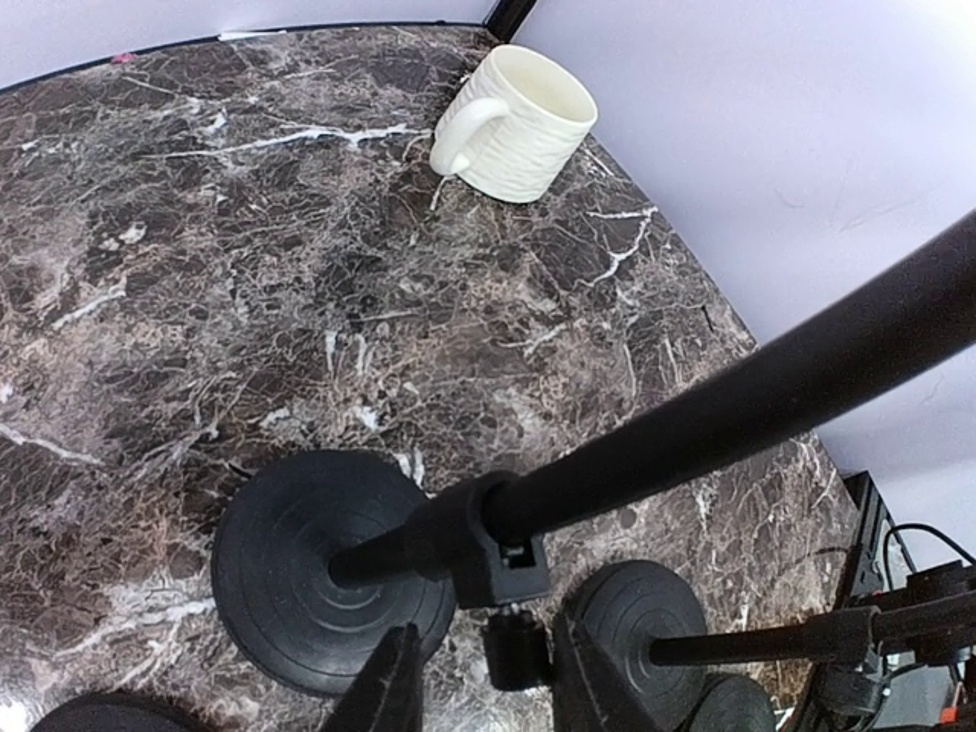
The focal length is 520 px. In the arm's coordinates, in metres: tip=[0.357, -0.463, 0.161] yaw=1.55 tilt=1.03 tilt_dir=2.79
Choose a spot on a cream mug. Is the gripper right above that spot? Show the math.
Cream mug: pixel (520, 118)
Where the gripper would land: (487, 645)
Gap right in the picture ≈ 0.064 m
Gap up in the picture ≈ 0.301 m
Picture right, in the arm's axes = (cos(yaw), sin(yaw)) = (cos(1.55), sin(1.55)) = (0.021, 1.000)
Picture up, in the arm's axes = (-sin(yaw), cos(yaw)) = (-1.000, 0.021)
Move = gap right × picture right + gap up × picture up = 0.064 × (0.021, 1.000) + 0.301 × (-1.000, 0.021) = (-0.300, 0.070) m
Target = tip + move = (0.357, -0.463) + (-0.300, 0.070) = (0.057, -0.393) m
Distance to move = √((-0.300)² + 0.070²) = 0.308 m
Lined up (within 0.02 m)? 0.308 ≥ 0.02, so no
